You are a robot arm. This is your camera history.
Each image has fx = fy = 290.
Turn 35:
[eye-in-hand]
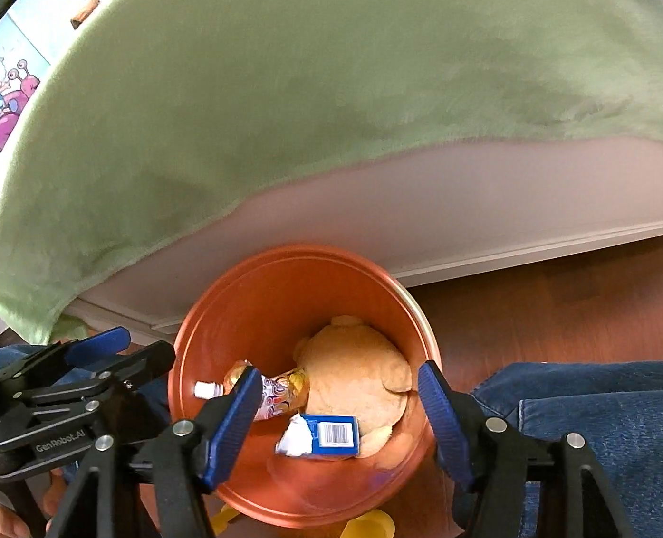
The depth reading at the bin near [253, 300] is 0.291 meters.
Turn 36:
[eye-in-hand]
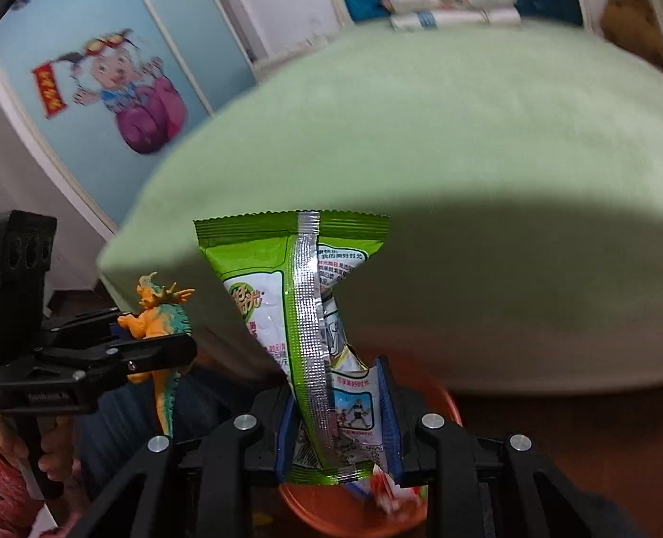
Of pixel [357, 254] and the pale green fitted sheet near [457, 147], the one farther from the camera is the pale green fitted sheet near [457, 147].
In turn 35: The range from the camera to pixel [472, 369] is 0.399 meters.
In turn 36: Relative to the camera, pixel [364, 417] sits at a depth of 0.091 meters.
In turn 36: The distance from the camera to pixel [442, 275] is 0.211 meters.
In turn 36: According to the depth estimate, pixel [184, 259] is 0.281 meters from the camera.
